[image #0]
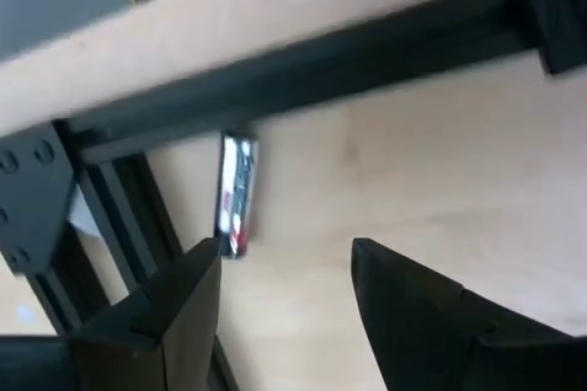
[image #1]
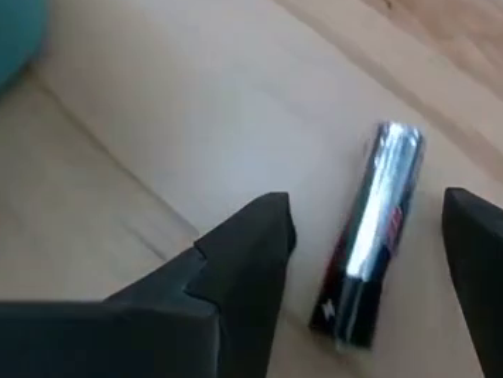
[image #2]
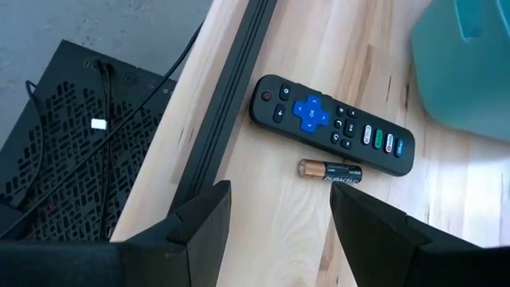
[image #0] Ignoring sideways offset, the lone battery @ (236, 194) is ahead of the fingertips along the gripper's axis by 3.8 centimetres.
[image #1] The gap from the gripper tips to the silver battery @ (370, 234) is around 0.8 centimetres.
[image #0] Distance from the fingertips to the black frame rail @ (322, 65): 5.3 centimetres.
